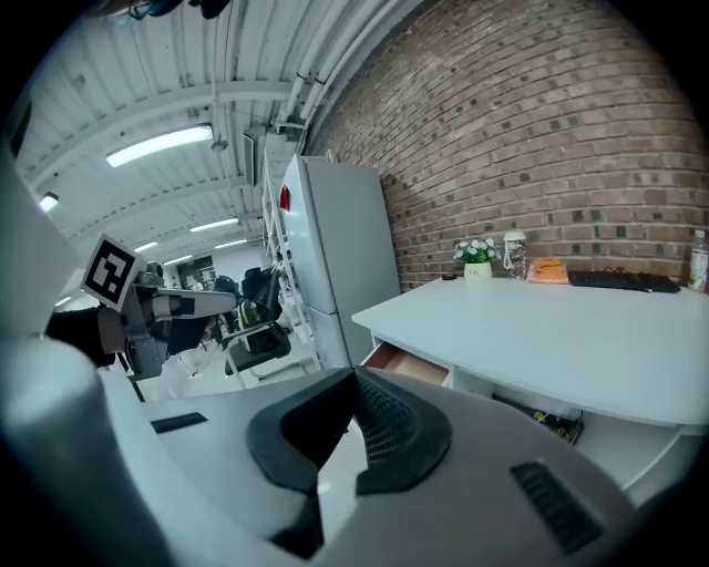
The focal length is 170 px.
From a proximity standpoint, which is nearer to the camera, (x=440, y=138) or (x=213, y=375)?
(x=440, y=138)

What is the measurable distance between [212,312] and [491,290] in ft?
2.384

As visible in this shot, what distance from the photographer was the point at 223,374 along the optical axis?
150.9cm

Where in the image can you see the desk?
(532, 328)

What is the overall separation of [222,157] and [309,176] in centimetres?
240.2

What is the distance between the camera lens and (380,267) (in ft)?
3.324

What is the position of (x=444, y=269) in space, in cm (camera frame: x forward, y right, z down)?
(86.5, 48.9, -8.5)

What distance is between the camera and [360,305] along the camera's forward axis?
3.088 ft

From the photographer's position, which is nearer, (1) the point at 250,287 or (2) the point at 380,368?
(2) the point at 380,368

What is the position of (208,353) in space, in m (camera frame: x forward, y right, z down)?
(2.040, -2.336, 1.091)

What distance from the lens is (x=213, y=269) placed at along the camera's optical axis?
3.184 m

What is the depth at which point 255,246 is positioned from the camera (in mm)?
3468

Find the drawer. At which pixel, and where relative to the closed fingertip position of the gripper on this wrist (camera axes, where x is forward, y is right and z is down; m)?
(410, 363), offset (0.457, 0.204, 0.234)

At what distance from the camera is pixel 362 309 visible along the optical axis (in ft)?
3.126

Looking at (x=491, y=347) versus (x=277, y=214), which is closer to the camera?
(x=491, y=347)

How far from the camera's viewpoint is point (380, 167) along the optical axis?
1019 mm

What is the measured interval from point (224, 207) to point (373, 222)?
4.004 metres

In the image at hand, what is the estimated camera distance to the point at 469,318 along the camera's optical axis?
377 mm

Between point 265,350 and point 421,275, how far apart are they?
45.70 inches
